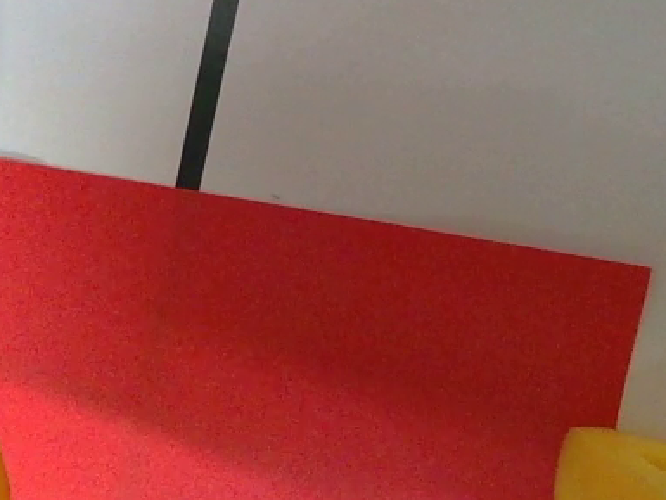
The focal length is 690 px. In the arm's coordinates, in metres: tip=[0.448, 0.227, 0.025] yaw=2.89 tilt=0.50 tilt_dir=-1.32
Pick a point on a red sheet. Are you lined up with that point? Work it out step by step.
Red sheet: at (267, 414)
Where the gripper would land: (297, 441)
Gap right in the image ≈ -0.004 m
Gap up in the image ≈ 0.004 m
Image right, in the arm's axes = (cos(yaw), sin(yaw)) = (cos(2.89), sin(2.89)) = (-0.969, 0.249)
Image up, in the arm's axes = (-sin(yaw), cos(yaw)) = (-0.249, -0.969)
Move = gap right * image right + gap up * image up = -0.004 * (-0.969, 0.249) + 0.004 * (-0.249, -0.969) = (0.003, -0.005) m
Goal = tip + move = (0.448, 0.227) + (0.003, -0.005) = (0.451, 0.222) m
Length of the move = sqrt(0.003^2 + (-0.005)^2) = 0.006 m
Lined up (within 0.02 m)? 0.006 < 0.02, so yes
